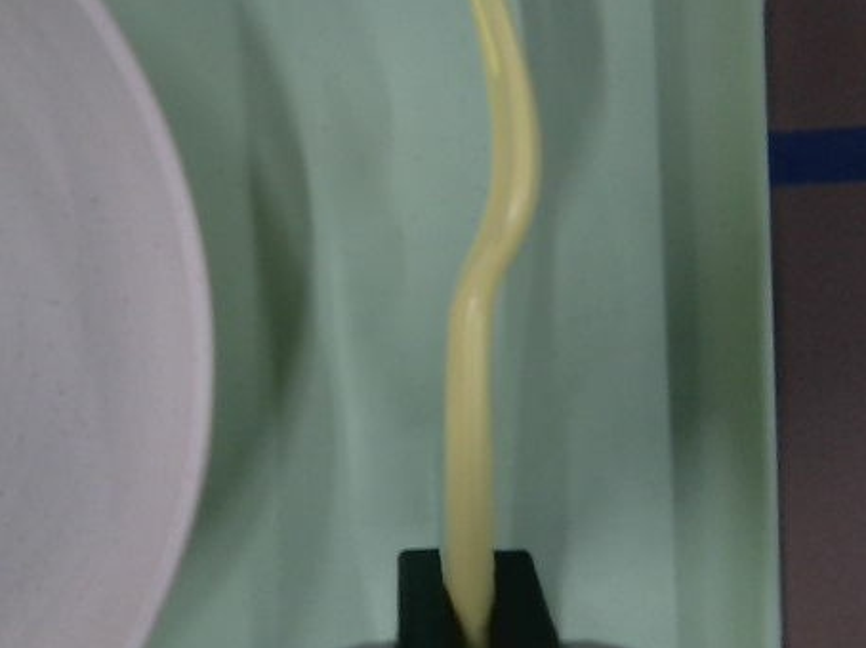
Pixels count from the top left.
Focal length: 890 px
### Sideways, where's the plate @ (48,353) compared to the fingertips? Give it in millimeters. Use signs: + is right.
-79

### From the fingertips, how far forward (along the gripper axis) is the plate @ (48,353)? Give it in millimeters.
12

